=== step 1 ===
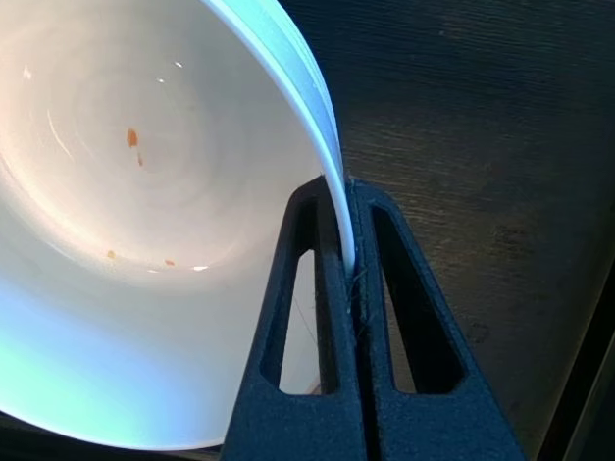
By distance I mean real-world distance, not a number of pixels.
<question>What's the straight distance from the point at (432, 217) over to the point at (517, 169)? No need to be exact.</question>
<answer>Approximately 3 centimetres</answer>
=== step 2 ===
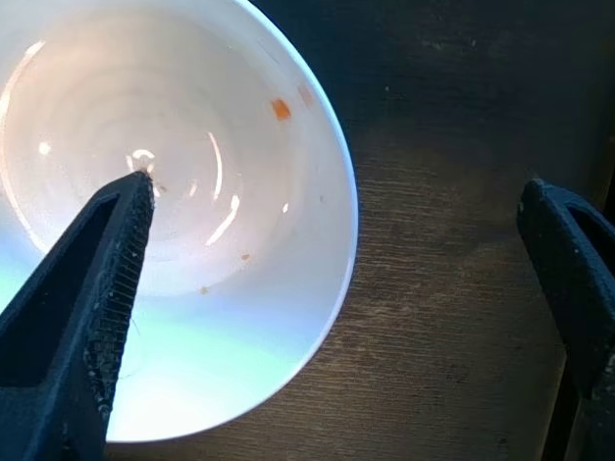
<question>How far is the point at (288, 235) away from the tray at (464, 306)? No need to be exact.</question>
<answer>Approximately 6 centimetres</answer>
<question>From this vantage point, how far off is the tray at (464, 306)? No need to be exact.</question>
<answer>Approximately 20 centimetres</answer>
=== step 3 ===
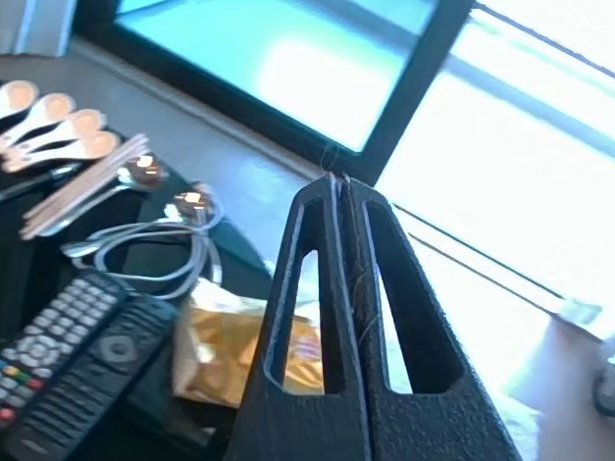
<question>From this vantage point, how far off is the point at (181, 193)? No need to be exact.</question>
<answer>Approximately 78 centimetres</answer>
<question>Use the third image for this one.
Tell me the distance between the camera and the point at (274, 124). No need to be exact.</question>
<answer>Approximately 184 centimetres</answer>
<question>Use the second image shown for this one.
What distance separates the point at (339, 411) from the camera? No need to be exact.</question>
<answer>Approximately 22 centimetres</answer>
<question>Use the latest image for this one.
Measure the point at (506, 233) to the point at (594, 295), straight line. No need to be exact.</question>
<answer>Approximately 33 centimetres</answer>
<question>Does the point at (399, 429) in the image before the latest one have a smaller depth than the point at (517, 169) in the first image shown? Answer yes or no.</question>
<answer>No</answer>
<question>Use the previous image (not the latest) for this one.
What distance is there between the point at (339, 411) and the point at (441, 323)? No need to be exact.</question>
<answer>Approximately 5 centimetres</answer>
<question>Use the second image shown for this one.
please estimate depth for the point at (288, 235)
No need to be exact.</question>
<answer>Approximately 18 centimetres</answer>
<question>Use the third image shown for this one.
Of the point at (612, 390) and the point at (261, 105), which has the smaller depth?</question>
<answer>The point at (612, 390)</answer>
